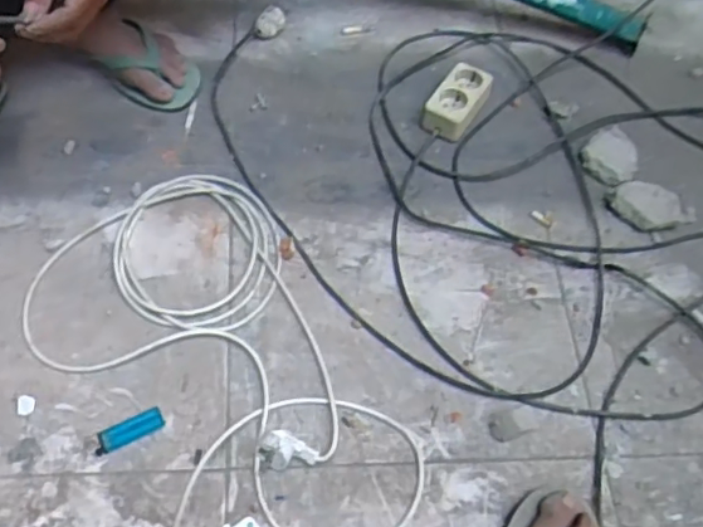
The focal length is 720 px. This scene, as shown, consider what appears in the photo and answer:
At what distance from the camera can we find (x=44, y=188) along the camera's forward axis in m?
0.905

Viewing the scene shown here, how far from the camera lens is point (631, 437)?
0.797m

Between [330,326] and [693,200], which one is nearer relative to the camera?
[330,326]

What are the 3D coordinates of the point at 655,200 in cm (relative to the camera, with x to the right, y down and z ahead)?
(38.5, -8.0, 93.8)

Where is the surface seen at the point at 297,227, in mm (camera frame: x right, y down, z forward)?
(-69, -46, 903)

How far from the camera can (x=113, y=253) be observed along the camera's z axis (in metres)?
0.859

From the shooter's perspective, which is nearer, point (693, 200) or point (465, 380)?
point (465, 380)

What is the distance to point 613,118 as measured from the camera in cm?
102.6

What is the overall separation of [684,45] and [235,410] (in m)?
0.880

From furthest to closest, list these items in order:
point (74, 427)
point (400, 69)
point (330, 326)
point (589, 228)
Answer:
1. point (400, 69)
2. point (589, 228)
3. point (330, 326)
4. point (74, 427)

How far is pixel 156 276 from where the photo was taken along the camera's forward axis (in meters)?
0.851

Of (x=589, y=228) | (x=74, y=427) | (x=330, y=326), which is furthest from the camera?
(x=589, y=228)

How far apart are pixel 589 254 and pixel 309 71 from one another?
0.462m

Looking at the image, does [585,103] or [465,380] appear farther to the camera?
[585,103]

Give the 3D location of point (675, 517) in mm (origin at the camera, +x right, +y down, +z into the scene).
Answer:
(332, 260, 758)

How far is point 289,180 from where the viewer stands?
93.6cm

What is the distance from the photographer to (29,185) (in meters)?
0.905

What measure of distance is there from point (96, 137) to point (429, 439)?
1.909 ft

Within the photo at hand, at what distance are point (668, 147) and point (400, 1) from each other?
1.495ft

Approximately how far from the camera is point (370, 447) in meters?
0.770

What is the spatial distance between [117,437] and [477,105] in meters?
0.629

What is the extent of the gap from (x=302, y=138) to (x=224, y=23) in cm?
24.7

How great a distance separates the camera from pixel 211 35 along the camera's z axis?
3.463ft
